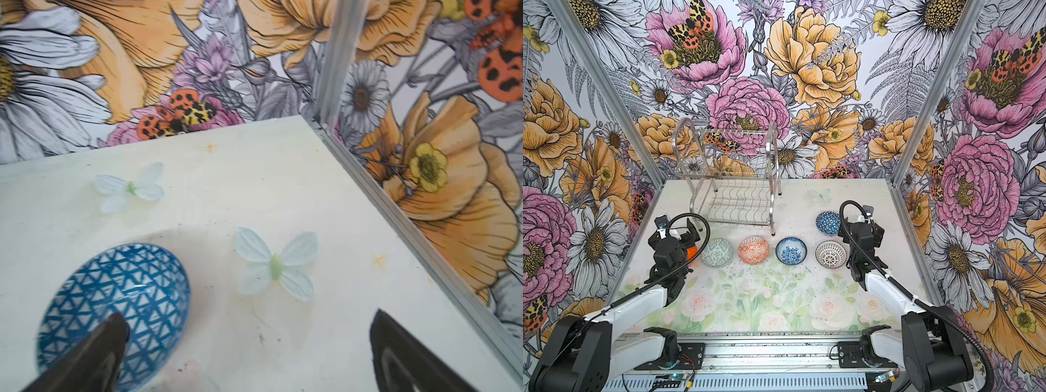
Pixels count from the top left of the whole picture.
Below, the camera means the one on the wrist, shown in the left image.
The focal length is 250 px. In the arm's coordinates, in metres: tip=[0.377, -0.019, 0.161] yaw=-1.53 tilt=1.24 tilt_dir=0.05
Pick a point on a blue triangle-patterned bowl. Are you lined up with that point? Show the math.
Blue triangle-patterned bowl: at (123, 287)
Where the gripper would land, going straight down: (247, 391)
Offset right in the picture ~ -0.127 m
Offset up in the picture ~ 0.078 m
Picture right, in the arm's axes = (cos(yaw), sin(yaw)) = (cos(-1.53), sin(-1.53)) = (0.041, -0.999)
Picture up, in the arm's axes = (-sin(yaw), cos(yaw)) = (0.999, 0.041)
Move = offset right * picture right + offset up * picture up = -0.127 * (0.041, -0.999) + 0.078 * (0.999, 0.041) = (0.073, 0.130) m
New position = tip + move = (0.377, -0.019) + (0.073, 0.130) = (0.450, 0.111) m
Length of the move = sqrt(0.073**2 + 0.130**2) = 0.149 m
Lined up (within 0.02 m)? 0.149 >= 0.02, so no
